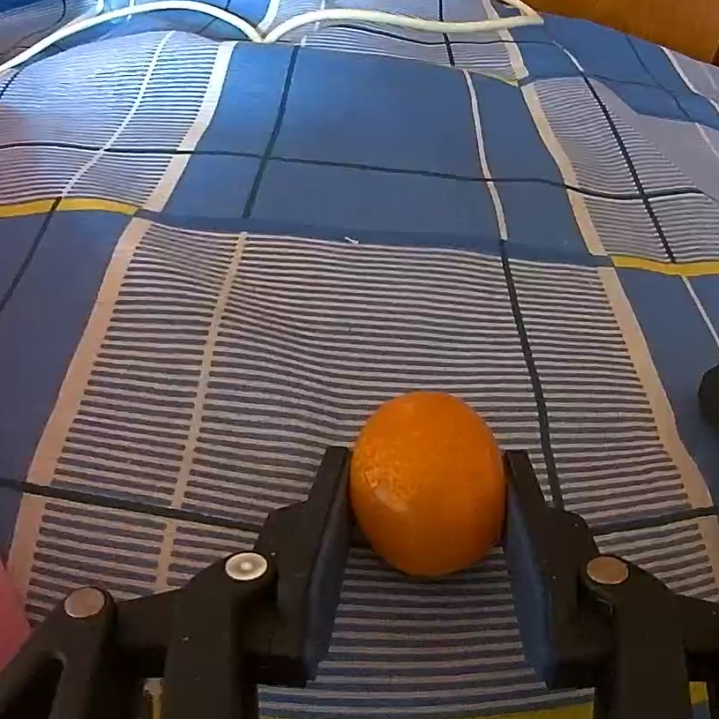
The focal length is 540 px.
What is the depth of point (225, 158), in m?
0.209
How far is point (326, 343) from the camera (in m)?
0.153
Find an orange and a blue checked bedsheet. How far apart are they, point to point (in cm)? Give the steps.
Orange: pixel (425, 466), depth ≈ 10.1 cm
Blue checked bedsheet: pixel (199, 247), depth ≈ 17.1 cm
Difference across the image ≈ 9.2 cm
Depth difference = 17.1 - 10.1 = 7.0 cm
Distance = √(difference across the image² + depth difference²) = √(9.2² + 7.0²) = 11.6 cm
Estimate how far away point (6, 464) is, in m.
0.106
